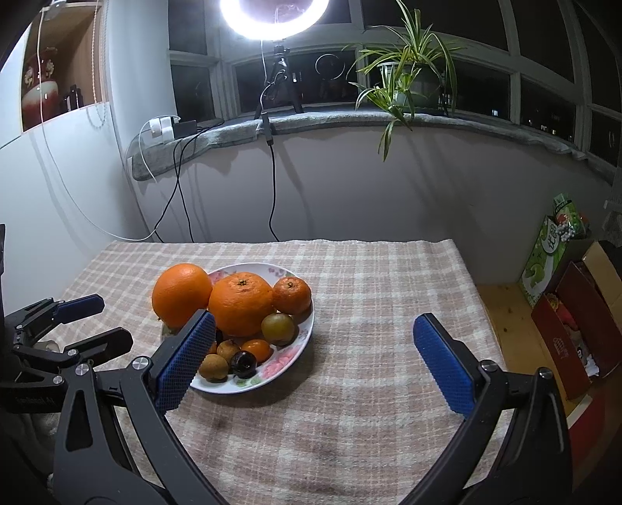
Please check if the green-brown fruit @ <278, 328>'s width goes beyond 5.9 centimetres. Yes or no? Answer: no
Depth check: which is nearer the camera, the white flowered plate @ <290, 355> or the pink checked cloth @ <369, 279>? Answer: The closer one is the white flowered plate.
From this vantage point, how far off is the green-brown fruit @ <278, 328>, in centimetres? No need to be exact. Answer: 21 centimetres from the camera.
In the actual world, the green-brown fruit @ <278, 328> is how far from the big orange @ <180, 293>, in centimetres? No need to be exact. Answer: ~10 centimetres
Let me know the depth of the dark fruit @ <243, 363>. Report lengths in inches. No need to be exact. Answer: Roughly 7 inches from the viewpoint.
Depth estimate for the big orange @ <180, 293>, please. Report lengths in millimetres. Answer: It's 207 millimetres away.
